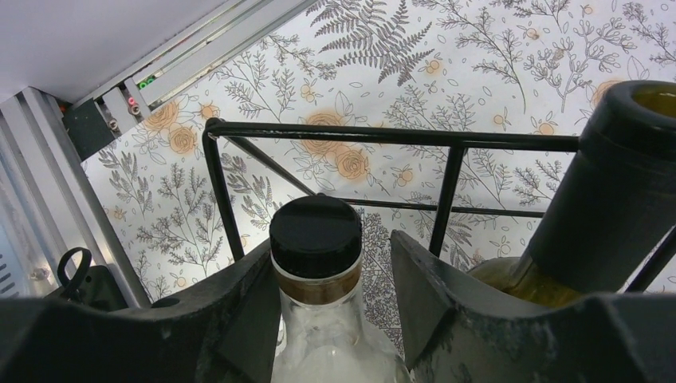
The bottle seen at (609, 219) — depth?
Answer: The distance from the camera to the bottle seen at (609, 219) comes out to 3.6 inches.
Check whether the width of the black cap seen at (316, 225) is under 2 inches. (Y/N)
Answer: Y.
